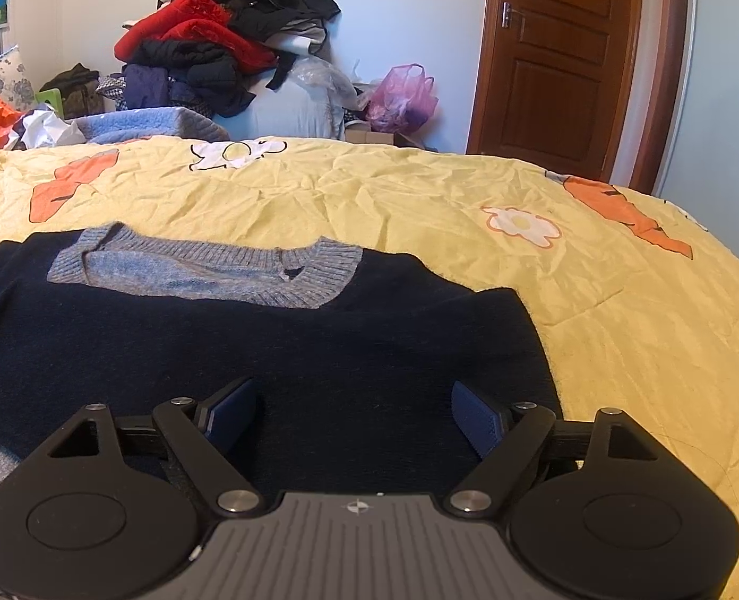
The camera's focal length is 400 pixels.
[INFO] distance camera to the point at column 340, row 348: 6 in
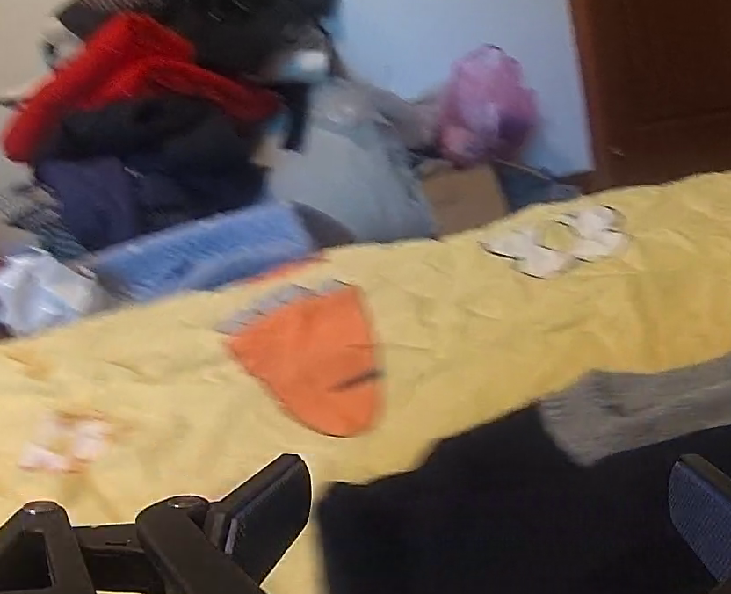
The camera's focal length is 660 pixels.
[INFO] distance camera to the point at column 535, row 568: 8 in
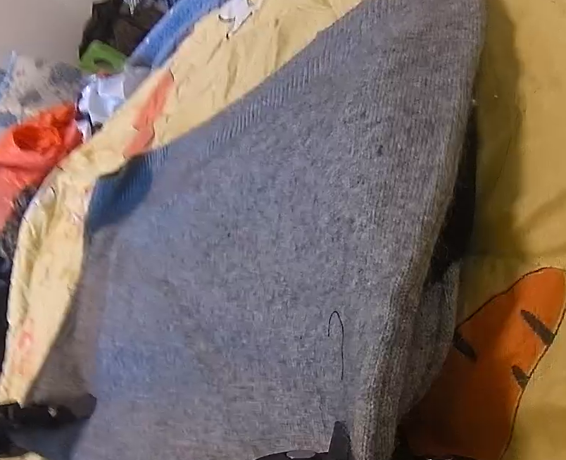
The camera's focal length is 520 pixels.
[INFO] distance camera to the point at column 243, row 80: 16 in
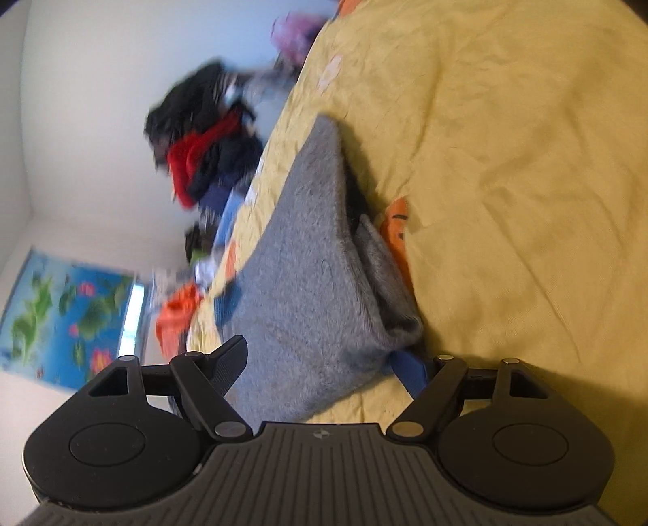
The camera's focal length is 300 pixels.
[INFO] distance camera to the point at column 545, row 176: 3 in
